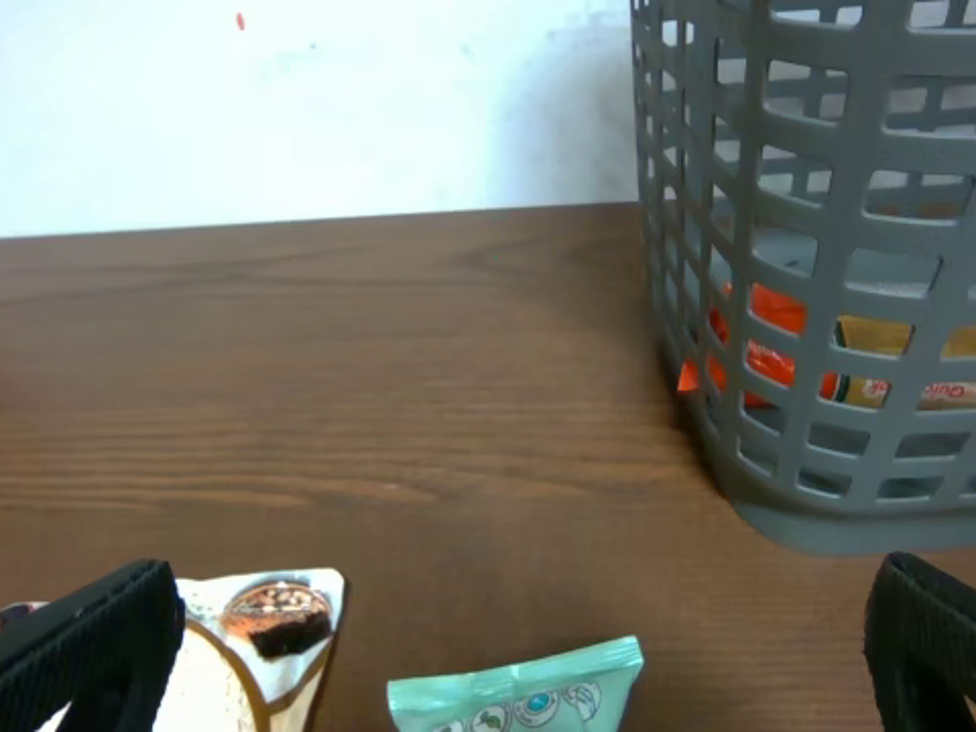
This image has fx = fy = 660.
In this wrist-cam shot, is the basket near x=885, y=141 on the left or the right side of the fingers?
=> right
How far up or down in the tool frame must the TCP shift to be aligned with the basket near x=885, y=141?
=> up 5.1 cm
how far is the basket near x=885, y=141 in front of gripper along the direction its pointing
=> approximately 9.8 cm
